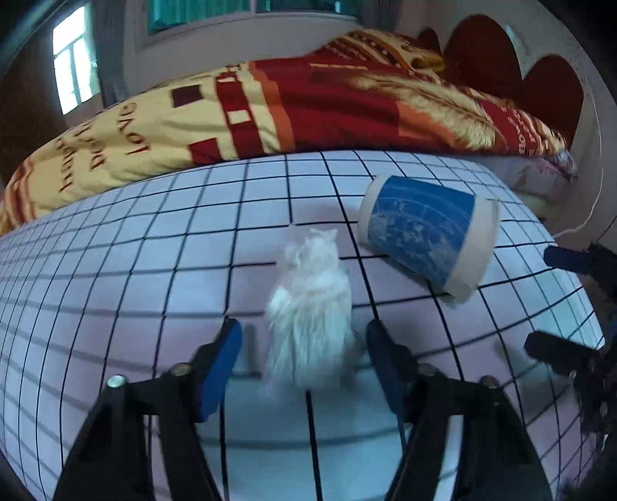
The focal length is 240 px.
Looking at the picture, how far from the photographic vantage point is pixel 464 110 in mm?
289

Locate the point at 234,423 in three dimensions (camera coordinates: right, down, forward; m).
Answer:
(-0.035, 0.083, 0.098)

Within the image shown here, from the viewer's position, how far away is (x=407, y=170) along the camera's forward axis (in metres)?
0.26

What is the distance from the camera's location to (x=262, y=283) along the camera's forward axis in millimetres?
155

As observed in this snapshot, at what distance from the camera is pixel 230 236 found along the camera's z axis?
0.18 metres

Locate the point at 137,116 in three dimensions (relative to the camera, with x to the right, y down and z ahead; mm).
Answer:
(-240, -215, 231)

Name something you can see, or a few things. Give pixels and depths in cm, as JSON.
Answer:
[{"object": "white tissue", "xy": [312, 320], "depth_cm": 10.6}]

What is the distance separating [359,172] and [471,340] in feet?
0.67

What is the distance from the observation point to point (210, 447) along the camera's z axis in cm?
8.7

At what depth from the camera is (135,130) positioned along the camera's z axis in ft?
0.79

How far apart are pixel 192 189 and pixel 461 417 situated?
0.31 metres

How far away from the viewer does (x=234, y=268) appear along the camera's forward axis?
16.4 centimetres

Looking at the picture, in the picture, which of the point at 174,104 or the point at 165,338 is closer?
the point at 165,338

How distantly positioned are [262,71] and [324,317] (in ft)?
1.31

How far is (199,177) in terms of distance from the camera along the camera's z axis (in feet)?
0.82

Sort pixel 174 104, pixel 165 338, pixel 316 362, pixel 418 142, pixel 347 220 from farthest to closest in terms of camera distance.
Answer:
1. pixel 418 142
2. pixel 174 104
3. pixel 347 220
4. pixel 165 338
5. pixel 316 362

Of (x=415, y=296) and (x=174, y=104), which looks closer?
(x=415, y=296)

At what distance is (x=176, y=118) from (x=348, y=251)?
0.29 metres
